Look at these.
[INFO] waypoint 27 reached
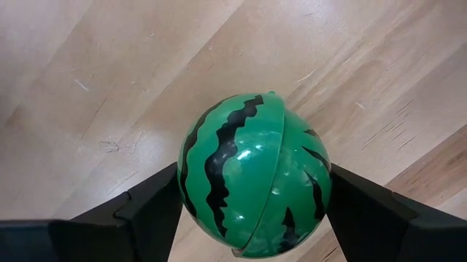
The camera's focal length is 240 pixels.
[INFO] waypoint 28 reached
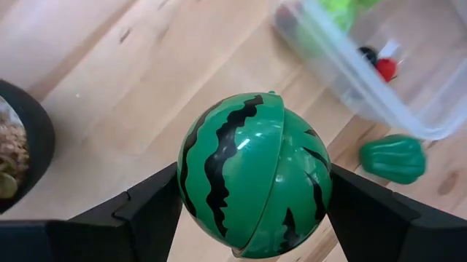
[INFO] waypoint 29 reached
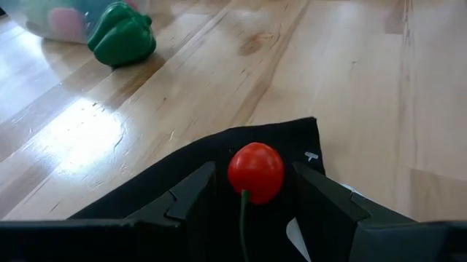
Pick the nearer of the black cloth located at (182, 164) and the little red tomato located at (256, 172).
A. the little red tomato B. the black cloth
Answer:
A
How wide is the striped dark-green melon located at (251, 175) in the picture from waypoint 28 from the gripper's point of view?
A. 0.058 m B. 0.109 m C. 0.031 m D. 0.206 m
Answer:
A
